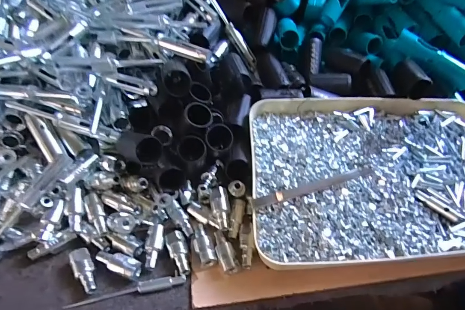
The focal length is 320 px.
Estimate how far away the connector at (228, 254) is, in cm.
37.0
